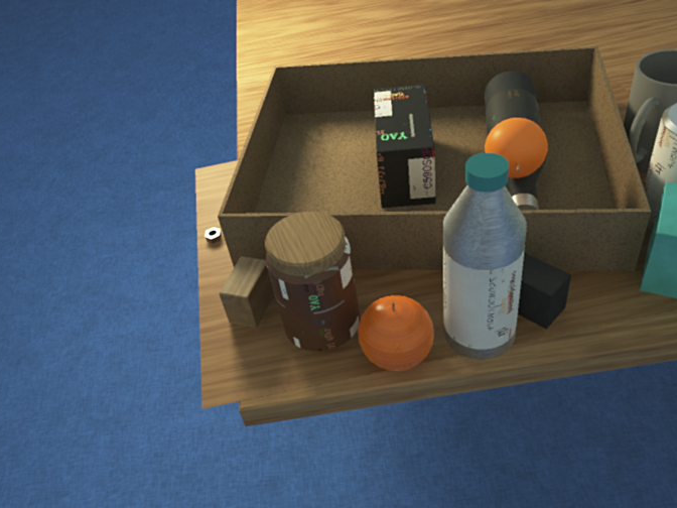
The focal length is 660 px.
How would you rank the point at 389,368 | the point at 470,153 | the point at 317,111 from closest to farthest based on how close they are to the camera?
1. the point at 389,368
2. the point at 470,153
3. the point at 317,111

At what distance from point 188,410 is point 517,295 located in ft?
3.162

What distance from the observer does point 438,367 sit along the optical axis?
0.587 metres

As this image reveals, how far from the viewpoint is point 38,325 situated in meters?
1.574

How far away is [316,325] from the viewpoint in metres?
0.581

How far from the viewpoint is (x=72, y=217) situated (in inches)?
73.56

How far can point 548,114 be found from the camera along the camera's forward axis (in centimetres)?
83.6

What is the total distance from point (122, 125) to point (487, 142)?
179.9 centimetres

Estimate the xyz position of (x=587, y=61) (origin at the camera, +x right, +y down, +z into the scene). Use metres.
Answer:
(0.301, -0.232, 0.811)

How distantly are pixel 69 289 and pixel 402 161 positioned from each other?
1229 mm

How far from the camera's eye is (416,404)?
1300 millimetres

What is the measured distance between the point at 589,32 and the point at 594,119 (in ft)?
0.816

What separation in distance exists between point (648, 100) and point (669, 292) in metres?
0.199

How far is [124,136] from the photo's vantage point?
214.9cm

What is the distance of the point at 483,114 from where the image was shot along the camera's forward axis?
854 millimetres

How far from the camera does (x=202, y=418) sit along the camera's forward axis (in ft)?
4.365

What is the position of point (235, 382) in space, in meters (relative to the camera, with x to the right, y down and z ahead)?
(-0.095, 0.118, 0.600)

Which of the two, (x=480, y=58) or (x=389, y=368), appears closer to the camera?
(x=389, y=368)

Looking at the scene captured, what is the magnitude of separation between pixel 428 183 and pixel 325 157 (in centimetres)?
16.3

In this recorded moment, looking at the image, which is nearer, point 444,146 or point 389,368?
point 389,368

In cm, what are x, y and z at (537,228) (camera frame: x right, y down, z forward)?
(18.4, -2.4, 61.8)

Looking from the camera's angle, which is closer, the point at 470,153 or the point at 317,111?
the point at 470,153

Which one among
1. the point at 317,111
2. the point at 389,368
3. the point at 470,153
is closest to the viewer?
the point at 389,368
